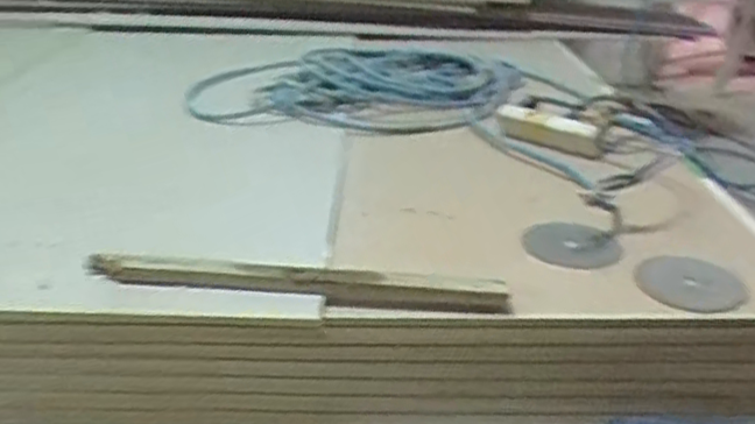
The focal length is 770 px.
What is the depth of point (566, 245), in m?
0.760
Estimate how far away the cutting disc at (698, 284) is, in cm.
68.9
